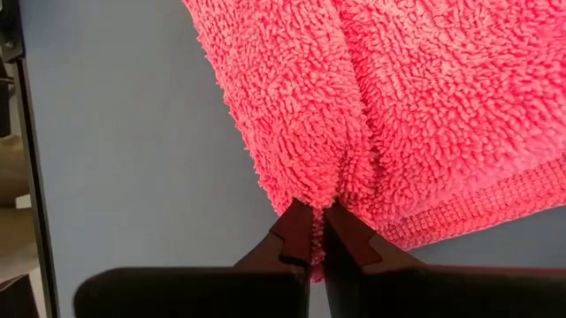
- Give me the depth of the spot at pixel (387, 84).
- The spot at pixel (387, 84) sits about 10.6cm away.
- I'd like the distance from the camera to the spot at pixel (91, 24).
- Its depth is about 16.4cm.
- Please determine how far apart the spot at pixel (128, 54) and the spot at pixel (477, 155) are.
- roughly 16.9cm
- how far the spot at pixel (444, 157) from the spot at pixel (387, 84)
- I'd say 3.3cm.
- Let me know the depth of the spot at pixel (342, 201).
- About 10.4cm.
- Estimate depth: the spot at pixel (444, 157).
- I'd estimate 9.8cm.
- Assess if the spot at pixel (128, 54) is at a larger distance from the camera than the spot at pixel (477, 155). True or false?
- true
